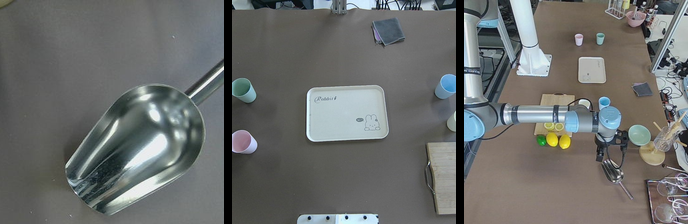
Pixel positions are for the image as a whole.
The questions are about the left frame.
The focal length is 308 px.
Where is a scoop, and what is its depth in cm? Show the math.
Pixel: (138, 150)
Opposite edges: (145, 85), (204, 139)
Span in pixels = √((204 - 145)² + (139 - 85)²) = 80 px
Physical span ≈ 7.6 cm
Distance = focal length · physical span / span in pixels = 308 · 7.6 / 80 = 29.3 cm
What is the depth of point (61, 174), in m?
0.337
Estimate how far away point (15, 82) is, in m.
0.337
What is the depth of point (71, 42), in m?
0.335
